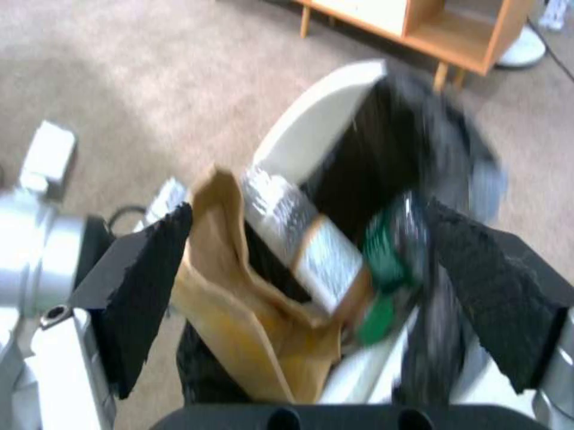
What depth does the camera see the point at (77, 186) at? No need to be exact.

93cm

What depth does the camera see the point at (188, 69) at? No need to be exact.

135cm

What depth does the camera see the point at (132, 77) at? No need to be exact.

133cm

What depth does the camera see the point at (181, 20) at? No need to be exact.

169cm

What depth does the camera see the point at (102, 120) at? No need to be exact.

114cm

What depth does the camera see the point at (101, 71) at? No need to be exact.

137cm

